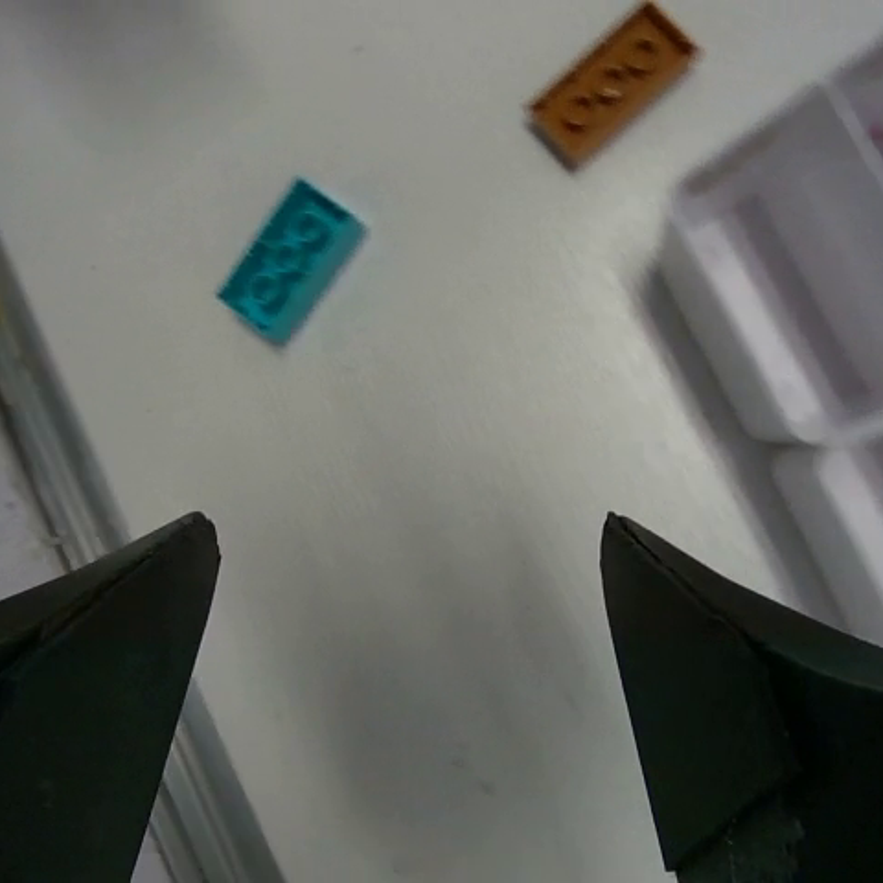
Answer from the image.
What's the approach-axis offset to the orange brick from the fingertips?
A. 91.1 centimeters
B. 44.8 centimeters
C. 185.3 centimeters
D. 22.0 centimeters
D.
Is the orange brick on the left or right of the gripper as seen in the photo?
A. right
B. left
A.
